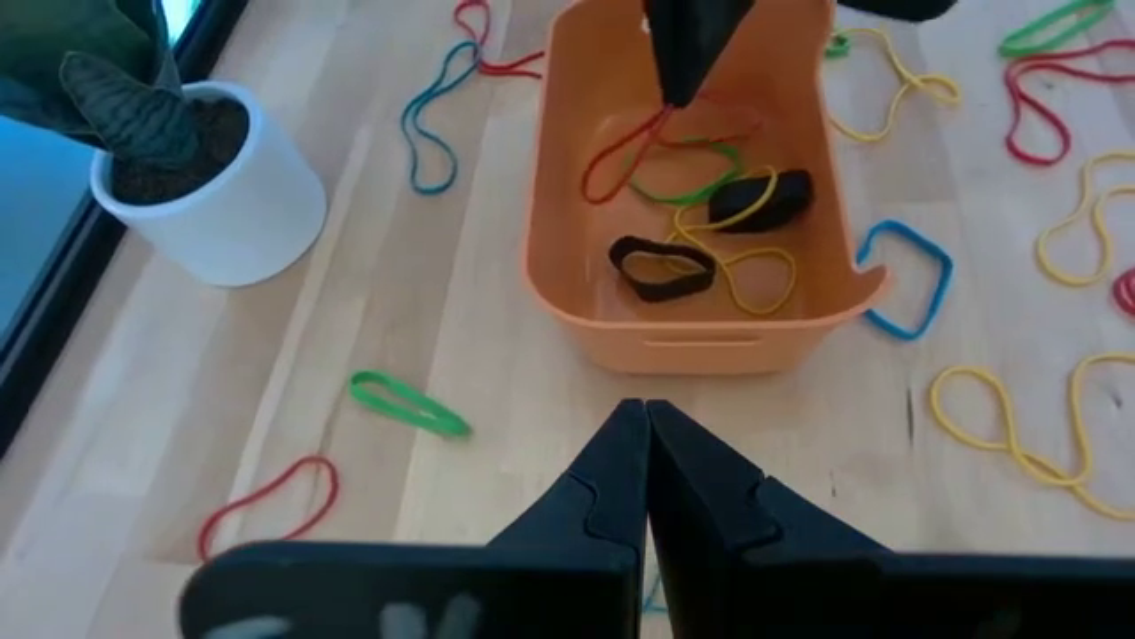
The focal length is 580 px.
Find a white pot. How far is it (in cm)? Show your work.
Location: (234, 231)
Edge pixels: (150, 241), (287, 137)
Size in pixels = sqrt((287 - 150)**2 + (241 - 137)**2) = 172 px
Real size ~ 9.3 cm
Depth = focal length * real size / size in pixels = 580 * 9.3 / 172 = 31.4 cm
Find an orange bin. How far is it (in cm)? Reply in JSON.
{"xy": [692, 336], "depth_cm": 22.5}
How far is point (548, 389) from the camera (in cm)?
29.5
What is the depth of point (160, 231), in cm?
30.2
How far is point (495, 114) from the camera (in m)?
0.39
